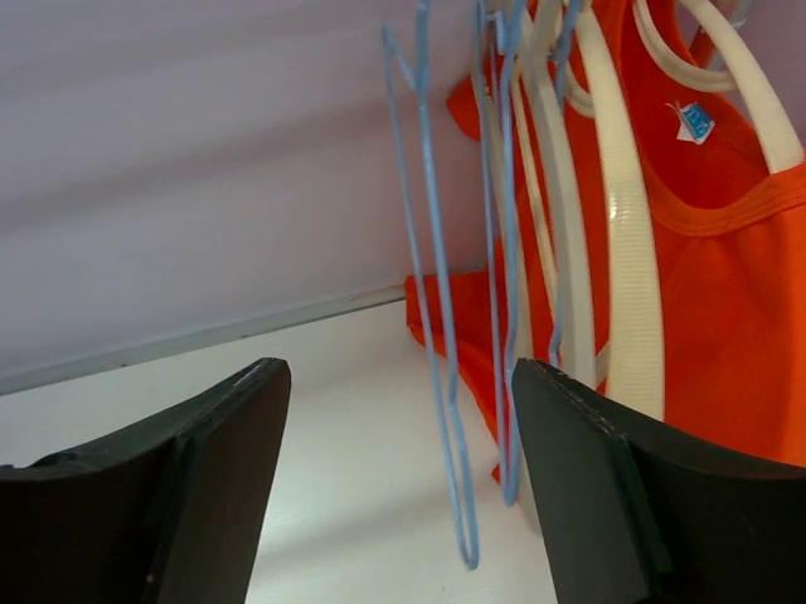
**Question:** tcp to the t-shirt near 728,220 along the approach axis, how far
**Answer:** Roughly 9.0 cm

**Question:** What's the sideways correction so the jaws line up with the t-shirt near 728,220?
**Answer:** 14.7 cm right

